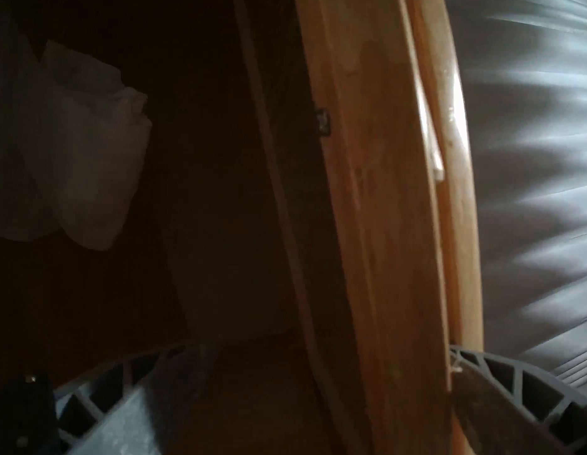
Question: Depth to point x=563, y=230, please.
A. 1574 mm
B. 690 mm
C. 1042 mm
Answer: C

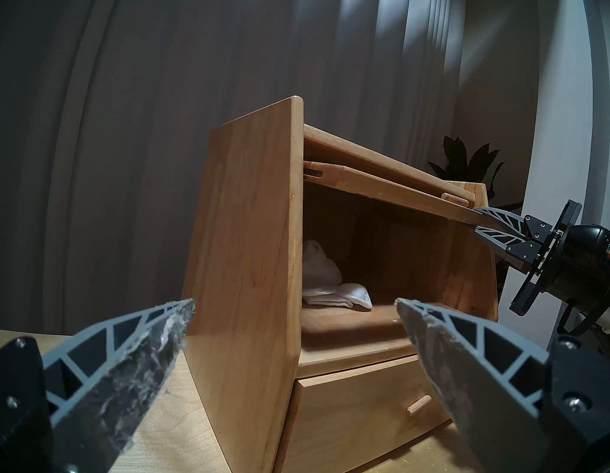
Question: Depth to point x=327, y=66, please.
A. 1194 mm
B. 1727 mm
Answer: A

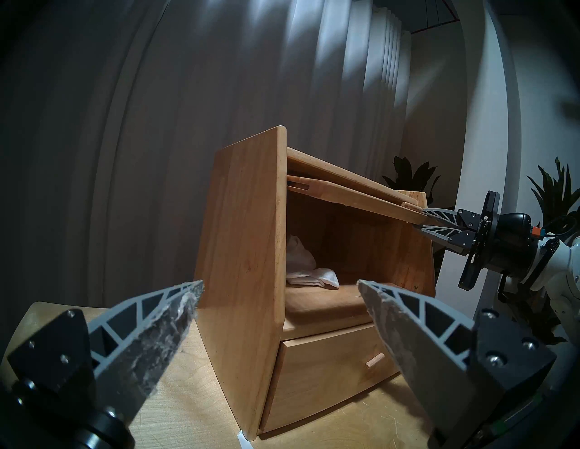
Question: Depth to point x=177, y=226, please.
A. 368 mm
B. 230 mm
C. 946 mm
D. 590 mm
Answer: C

